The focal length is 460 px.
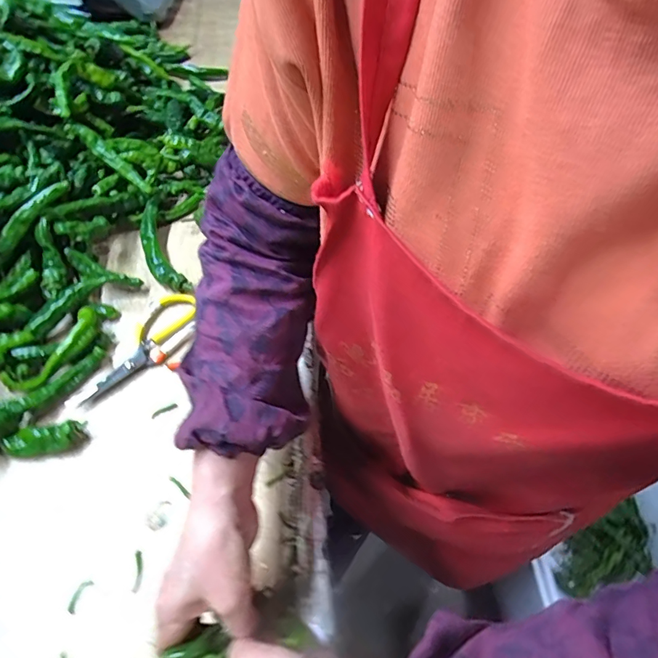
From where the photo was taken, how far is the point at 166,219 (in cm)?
64.3

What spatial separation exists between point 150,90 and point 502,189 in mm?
760

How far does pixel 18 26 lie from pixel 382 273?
0.695 metres

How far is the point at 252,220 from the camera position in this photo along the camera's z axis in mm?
323

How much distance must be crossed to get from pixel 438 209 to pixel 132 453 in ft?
1.303

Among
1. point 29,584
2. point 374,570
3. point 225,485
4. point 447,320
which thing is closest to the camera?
point 447,320

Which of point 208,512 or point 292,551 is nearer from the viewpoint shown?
point 208,512

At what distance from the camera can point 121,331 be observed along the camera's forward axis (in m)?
0.538

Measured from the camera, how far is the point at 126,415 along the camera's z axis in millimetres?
483

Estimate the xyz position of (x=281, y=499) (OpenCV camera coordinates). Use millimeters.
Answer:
(-47, 167, 449)

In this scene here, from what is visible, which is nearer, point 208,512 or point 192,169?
point 208,512

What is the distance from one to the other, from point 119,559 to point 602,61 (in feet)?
1.556

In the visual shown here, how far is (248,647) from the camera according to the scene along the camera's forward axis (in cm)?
29.9

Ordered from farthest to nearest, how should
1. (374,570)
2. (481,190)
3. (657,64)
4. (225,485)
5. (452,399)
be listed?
(374,570) > (225,485) > (452,399) > (481,190) > (657,64)

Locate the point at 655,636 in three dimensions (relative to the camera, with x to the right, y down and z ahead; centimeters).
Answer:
(14.7, 13.8, 20.6)

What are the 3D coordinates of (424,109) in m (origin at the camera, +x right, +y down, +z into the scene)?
(0.038, -0.089, 0.185)

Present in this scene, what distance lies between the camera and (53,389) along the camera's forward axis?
47.7 cm

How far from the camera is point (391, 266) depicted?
236 mm

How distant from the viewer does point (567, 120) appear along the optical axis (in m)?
0.155

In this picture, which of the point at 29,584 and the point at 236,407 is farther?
the point at 29,584

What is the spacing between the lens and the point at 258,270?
0.343 meters

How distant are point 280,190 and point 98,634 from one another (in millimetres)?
381

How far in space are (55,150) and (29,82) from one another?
0.094m
